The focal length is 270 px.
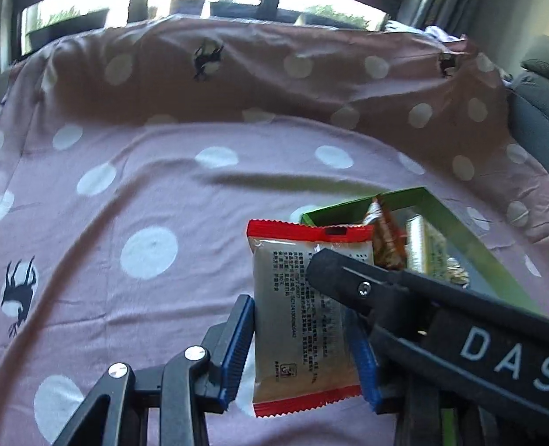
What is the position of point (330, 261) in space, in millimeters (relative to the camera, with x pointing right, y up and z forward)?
(22, -15, 104)

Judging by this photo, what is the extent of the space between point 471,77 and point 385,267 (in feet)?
2.166

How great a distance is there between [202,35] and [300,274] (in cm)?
57.6

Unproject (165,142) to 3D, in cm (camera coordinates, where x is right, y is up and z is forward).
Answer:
(-18.7, 13.7, 41.6)

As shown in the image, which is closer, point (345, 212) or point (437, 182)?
point (345, 212)

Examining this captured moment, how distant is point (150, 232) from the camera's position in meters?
0.289

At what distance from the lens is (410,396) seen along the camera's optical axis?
0.054m

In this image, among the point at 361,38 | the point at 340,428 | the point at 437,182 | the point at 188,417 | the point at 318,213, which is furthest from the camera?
the point at 361,38

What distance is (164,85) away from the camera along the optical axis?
1.553 ft

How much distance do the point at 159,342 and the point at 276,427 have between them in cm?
12.2

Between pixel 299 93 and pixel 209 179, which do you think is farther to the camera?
pixel 299 93

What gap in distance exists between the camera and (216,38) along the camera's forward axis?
1.546 feet

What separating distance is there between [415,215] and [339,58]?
43.3 cm

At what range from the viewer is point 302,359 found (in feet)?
0.354

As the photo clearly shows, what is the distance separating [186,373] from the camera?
0.223ft

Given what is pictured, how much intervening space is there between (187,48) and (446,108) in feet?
2.066

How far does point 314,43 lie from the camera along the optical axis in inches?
21.05

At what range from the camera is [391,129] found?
0.568m

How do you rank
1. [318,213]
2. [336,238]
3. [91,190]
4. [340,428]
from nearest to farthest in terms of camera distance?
[336,238] < [340,428] < [318,213] < [91,190]

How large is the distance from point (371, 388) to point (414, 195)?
0.305 meters

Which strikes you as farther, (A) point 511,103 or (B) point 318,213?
(A) point 511,103

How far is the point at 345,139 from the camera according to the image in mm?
511

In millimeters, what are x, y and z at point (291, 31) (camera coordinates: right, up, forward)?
(27, 464, 528)
